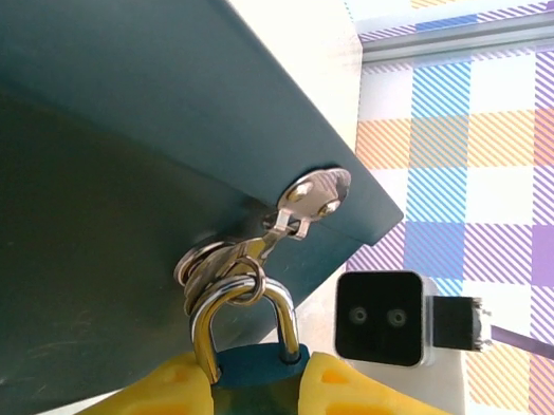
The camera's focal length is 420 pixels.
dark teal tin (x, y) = (79,183)
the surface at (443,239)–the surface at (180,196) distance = 65 cm.
